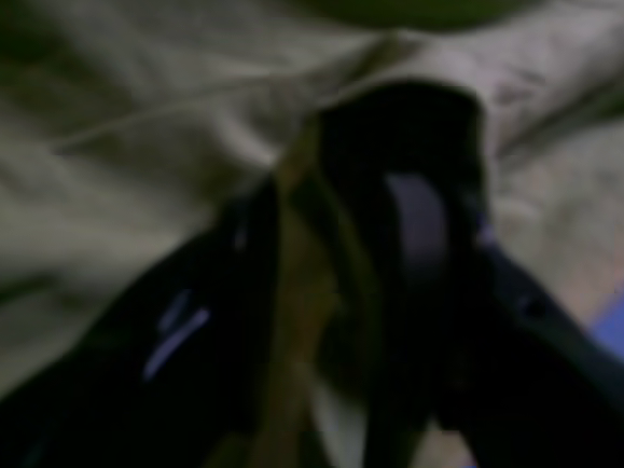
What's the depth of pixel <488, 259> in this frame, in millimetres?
90 millimetres.
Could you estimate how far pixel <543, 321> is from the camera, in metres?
0.077 metres.
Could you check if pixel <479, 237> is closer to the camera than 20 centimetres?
Yes.
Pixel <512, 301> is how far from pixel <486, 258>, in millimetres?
11 millimetres.
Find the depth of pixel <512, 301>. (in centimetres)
8.2 centimetres.
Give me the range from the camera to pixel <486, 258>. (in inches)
3.6 inches.
